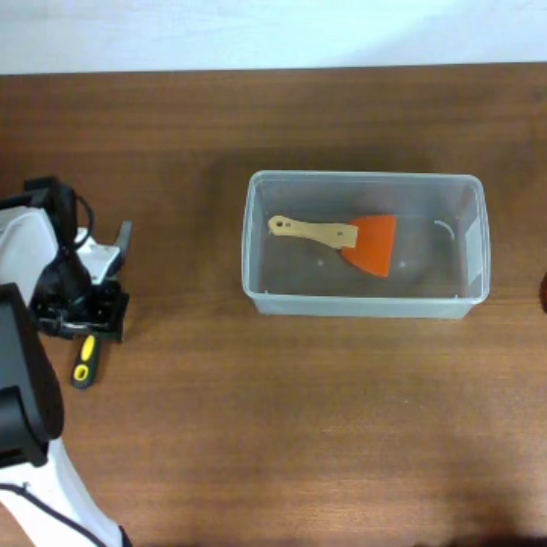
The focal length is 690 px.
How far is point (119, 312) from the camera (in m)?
0.862
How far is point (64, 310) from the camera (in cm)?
81.3
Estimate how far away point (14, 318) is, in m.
0.503
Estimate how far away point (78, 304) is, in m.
0.813
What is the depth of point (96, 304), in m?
0.845
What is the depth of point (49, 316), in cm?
83.5
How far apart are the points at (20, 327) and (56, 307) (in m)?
0.315
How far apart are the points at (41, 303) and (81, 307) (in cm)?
6.3
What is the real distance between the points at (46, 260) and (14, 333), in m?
0.177
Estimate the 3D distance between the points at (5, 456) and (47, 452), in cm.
3.8
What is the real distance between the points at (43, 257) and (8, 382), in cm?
18.5
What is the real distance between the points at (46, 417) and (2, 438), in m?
0.034
